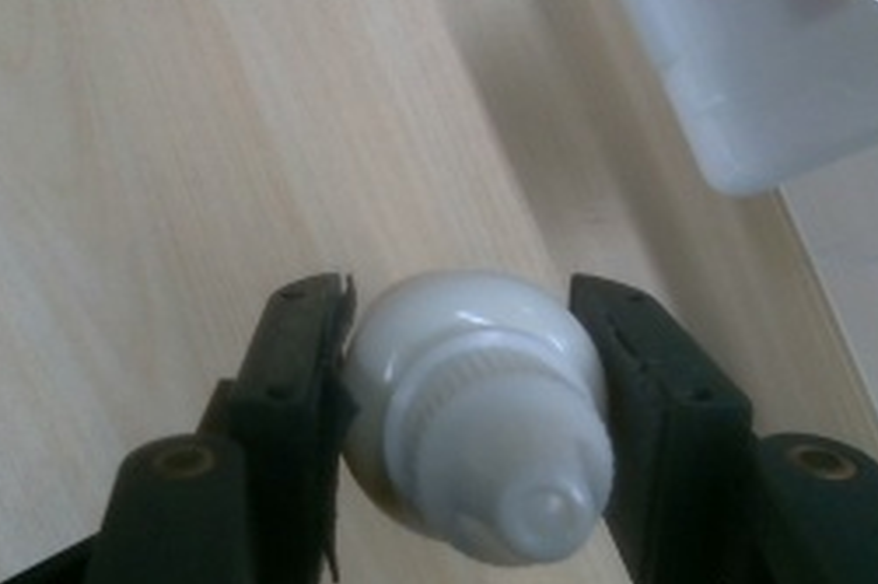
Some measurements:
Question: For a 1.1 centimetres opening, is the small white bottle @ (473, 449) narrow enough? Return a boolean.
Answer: False

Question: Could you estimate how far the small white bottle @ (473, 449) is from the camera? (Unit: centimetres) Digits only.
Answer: 7

